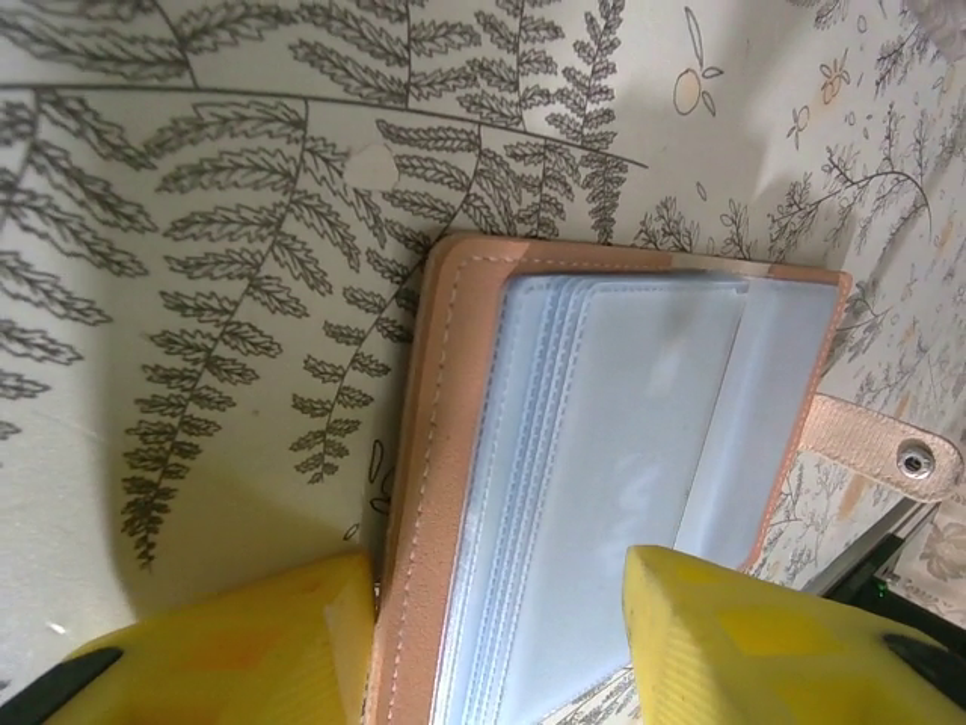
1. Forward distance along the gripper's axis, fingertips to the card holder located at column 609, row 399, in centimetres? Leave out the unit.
2.0
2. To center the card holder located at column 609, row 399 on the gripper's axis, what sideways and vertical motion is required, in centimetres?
1.9 right; 2.2 up
